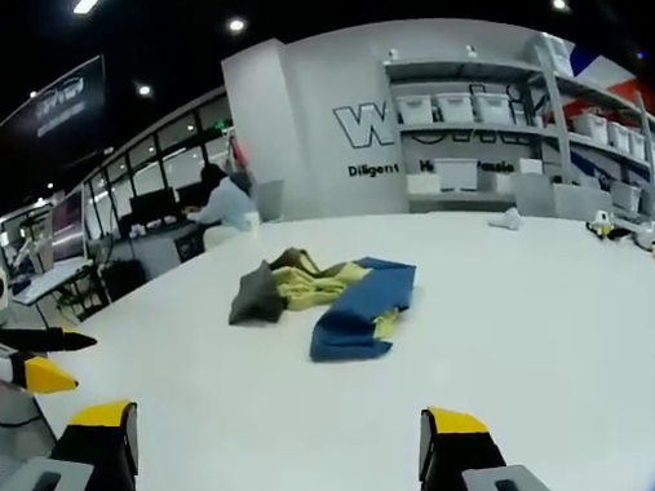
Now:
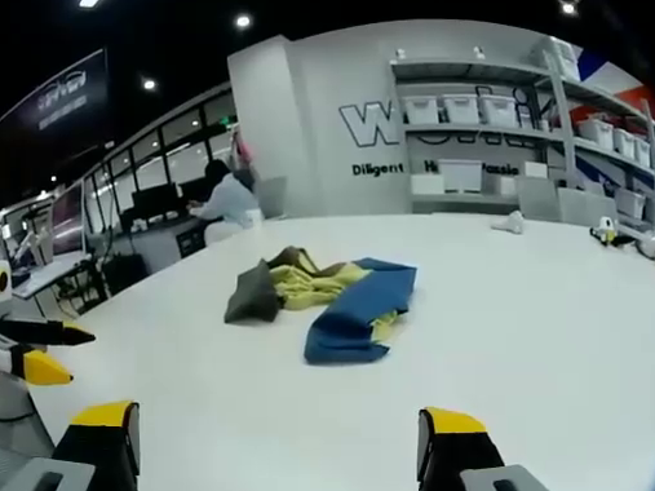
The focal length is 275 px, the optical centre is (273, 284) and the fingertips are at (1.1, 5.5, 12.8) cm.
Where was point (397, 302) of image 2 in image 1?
[398, 300]
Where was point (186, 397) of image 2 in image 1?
[193, 397]
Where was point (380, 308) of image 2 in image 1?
[382, 305]
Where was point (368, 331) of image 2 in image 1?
[371, 328]
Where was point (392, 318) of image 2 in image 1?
[393, 315]
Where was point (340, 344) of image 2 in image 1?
[344, 341]
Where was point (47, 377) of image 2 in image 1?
[50, 385]
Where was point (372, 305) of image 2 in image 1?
[374, 303]
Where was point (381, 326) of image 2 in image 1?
[384, 323]
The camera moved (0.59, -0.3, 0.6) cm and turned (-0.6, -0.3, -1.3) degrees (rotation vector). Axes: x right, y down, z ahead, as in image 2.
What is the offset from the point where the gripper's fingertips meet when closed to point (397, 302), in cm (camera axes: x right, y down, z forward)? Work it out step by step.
Match in image 1: (398, 300)
Lens distortion: small
With the camera's turn undone = (398, 300) rotated by (0.6, 0.3, 1.3) degrees = (399, 300)
Parallax in x = 399 − 397 = 2 px, too small to triangulate
Estimated depth ≈ 34.3 cm
Right of the camera ≈ 16.7 cm
Down from the camera ≈ 2.5 cm
Offset = (right, down, depth) − fingertips = (16.7, 2.5, 34.3) − (1.1, 5.5, 12.8) = (15.6, -3.0, 21.5) cm
Between the fingers? no
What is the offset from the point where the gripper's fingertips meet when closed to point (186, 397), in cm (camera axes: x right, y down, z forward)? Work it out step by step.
Match in image 1: (193, 397)
Lens distortion: too large to triangulate
Estimated depth ≈ 29.3 cm
Right of the camera ≈ -10.2 cm
Down from the camera ≈ 13.3 cm
Offset = (right, down, depth) − fingertips = (-10.2, 13.3, 29.3) − (1.1, 5.5, 12.8) = (-11.3, 7.8, 16.5) cm
Between the fingers? no
